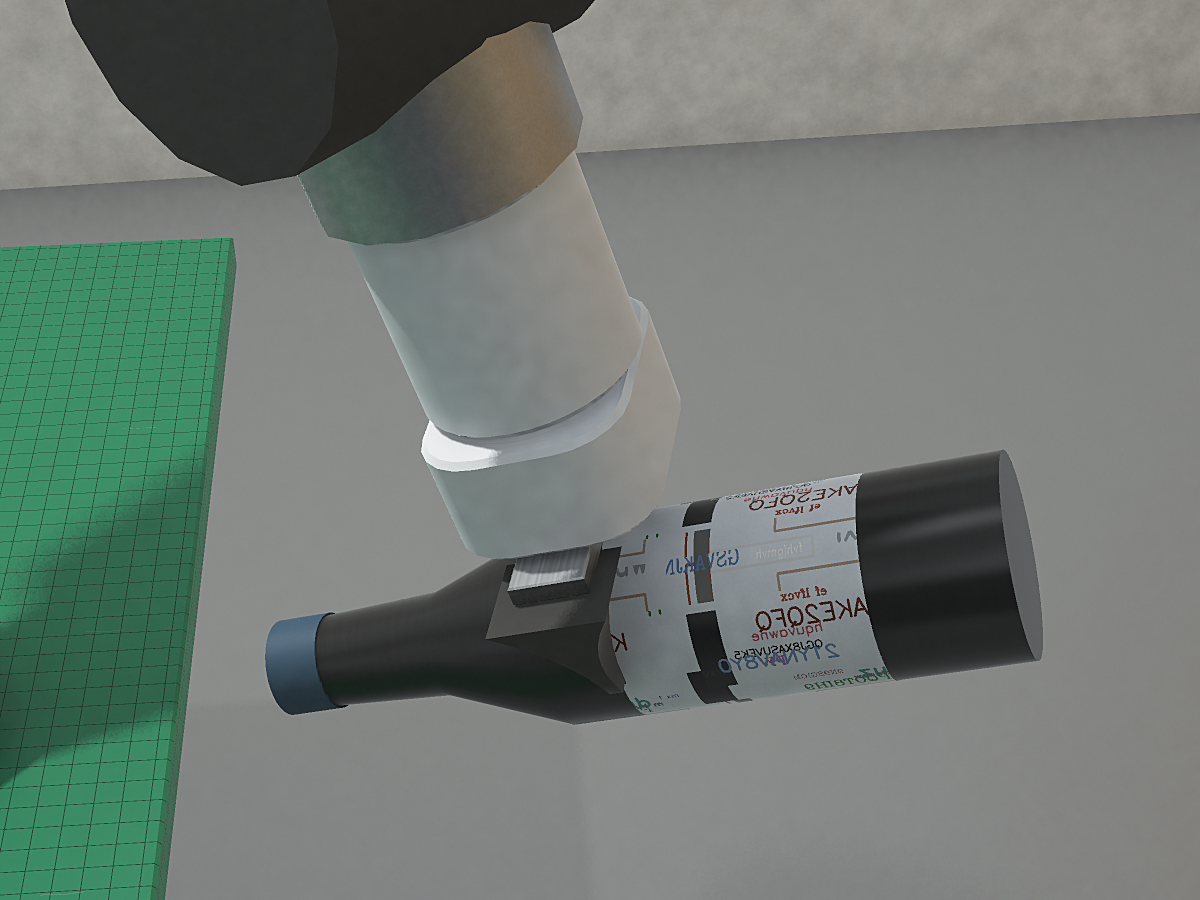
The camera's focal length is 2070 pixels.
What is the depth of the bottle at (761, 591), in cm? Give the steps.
True size ~ 23.4 cm
Edges: (265, 661), (1033, 553)
Size in pixels = sqrt((1033 - 265)**2 + (661 - 553)**2) = 776 px
Depth = focal length * true size / size in pixels = 2070 * 23.4 / 776 = 62.4 cm
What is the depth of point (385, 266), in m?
0.522
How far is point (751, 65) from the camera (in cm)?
320.8
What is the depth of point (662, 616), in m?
0.583
